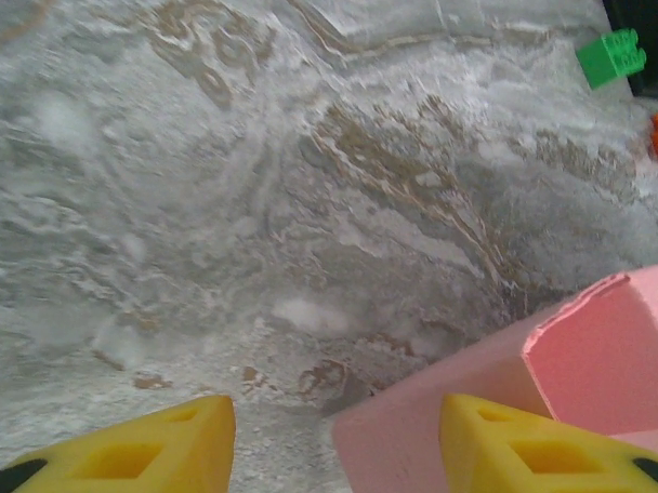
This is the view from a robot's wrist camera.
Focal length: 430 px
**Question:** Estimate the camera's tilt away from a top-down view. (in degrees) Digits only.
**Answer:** 31

